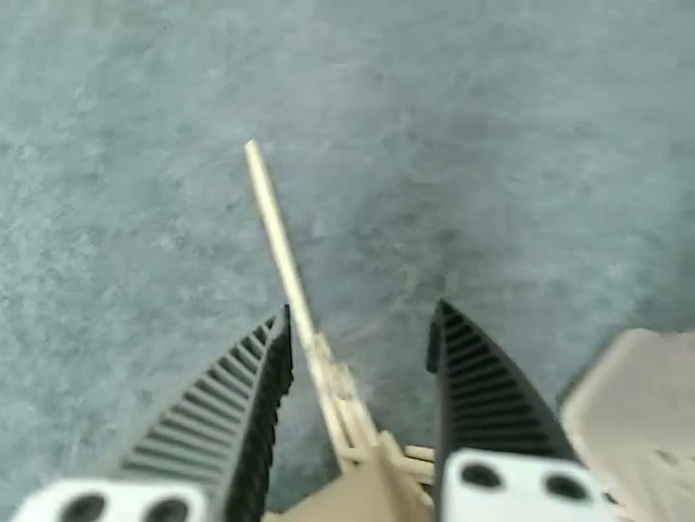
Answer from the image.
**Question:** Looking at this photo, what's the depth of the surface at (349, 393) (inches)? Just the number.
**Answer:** 8.2

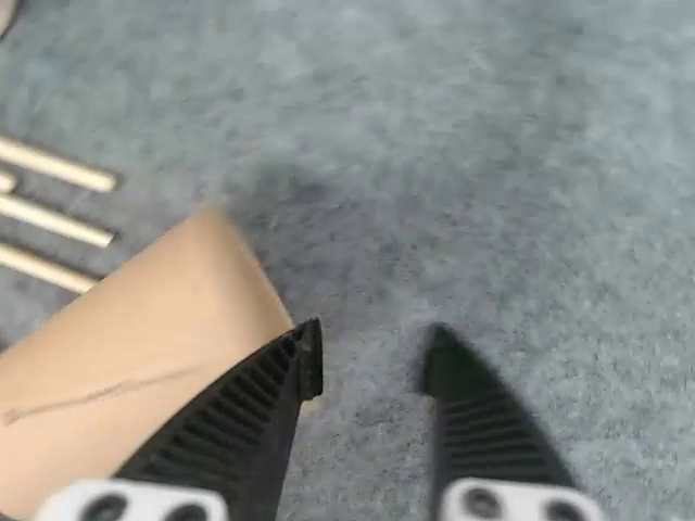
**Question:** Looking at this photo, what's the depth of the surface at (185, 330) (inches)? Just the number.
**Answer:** 5.3

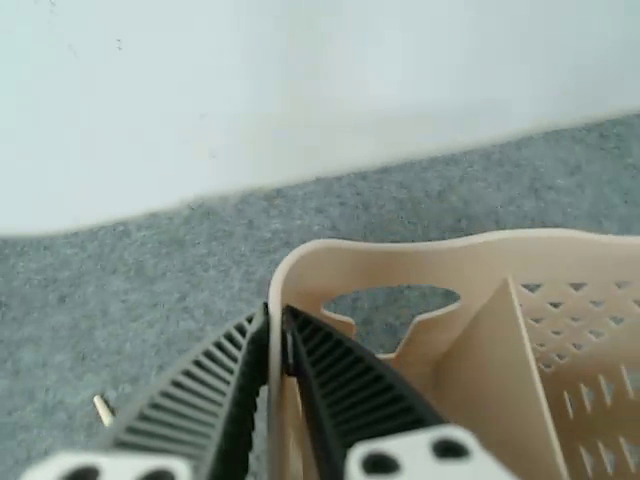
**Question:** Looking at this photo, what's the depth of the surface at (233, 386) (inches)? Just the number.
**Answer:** 3.7

